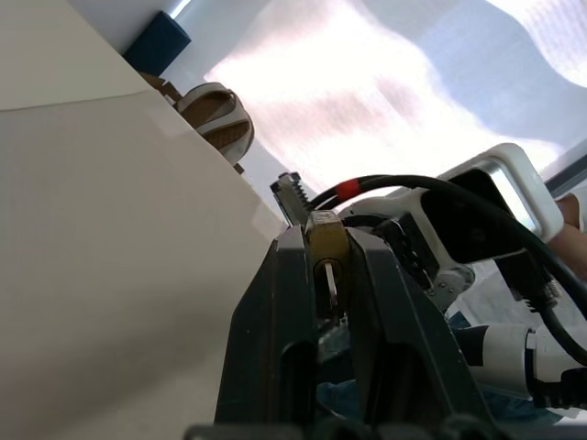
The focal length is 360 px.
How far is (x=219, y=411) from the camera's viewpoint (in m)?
0.055

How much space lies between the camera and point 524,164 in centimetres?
15.2

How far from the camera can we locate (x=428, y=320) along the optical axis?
2.58 inches

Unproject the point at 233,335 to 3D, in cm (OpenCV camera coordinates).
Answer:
(-1.1, 2.1, 6.5)

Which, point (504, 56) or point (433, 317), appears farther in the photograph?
point (504, 56)

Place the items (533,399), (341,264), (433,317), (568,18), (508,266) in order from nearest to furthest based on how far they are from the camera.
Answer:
(433,317), (341,264), (508,266), (533,399), (568,18)

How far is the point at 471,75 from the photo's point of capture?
1.153 m

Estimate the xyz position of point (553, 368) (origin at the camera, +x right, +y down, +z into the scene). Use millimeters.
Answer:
(206, 118, 281)

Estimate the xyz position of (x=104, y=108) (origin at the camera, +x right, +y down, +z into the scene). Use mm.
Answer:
(-237, -141, 451)

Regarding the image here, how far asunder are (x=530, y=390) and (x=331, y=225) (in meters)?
0.300

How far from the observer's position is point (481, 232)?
0.165m

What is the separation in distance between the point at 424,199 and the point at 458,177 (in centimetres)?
2.1

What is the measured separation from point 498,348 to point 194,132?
569 mm

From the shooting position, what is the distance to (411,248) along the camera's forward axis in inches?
7.19

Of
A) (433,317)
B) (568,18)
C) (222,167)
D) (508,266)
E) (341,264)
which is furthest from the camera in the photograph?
(568,18)

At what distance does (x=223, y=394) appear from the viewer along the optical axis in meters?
0.058

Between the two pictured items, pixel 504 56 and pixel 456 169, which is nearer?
pixel 456 169

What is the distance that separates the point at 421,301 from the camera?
69 millimetres

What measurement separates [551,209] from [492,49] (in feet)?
3.983

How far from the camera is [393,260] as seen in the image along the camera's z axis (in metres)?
0.080

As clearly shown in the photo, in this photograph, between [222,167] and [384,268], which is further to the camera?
[222,167]

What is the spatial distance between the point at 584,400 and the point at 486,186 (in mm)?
218
